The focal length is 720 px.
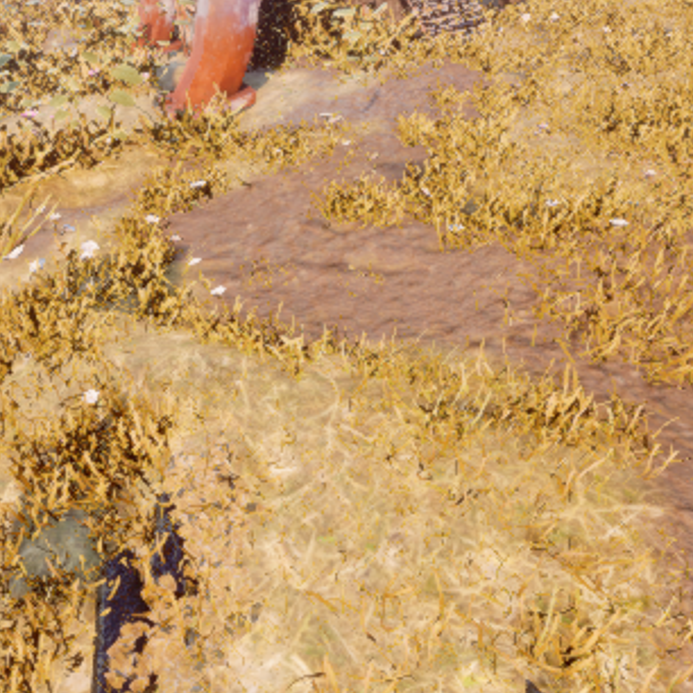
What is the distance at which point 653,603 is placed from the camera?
559cm

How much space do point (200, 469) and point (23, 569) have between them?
1.66 m

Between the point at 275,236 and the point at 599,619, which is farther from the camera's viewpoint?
the point at 275,236

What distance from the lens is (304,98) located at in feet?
54.9

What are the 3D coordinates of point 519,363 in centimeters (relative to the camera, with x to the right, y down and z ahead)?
(170, 12, 791)

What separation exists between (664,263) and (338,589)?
5720 millimetres

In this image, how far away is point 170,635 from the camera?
18.6ft

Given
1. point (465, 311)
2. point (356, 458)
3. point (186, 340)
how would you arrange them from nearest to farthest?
1. point (356, 458)
2. point (186, 340)
3. point (465, 311)

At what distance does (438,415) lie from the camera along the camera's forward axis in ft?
22.3

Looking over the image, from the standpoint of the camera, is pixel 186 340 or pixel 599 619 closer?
pixel 599 619

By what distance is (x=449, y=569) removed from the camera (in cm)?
577

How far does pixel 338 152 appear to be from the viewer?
12878 mm

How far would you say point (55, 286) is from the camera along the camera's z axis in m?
9.11

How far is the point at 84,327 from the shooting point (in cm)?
844

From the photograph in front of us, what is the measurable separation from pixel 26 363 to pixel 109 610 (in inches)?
145

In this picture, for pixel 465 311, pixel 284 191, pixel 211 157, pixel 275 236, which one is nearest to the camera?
pixel 465 311

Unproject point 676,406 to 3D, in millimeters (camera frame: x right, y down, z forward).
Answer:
(3019, 493, 7624)

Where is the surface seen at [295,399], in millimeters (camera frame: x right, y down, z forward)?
(-516, 472, 6974)

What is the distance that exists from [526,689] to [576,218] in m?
6.02

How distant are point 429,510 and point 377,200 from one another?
17.4 ft

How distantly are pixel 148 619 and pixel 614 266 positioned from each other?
6.18 m

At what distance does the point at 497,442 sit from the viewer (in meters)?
6.14

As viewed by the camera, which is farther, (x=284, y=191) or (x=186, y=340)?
(x=284, y=191)
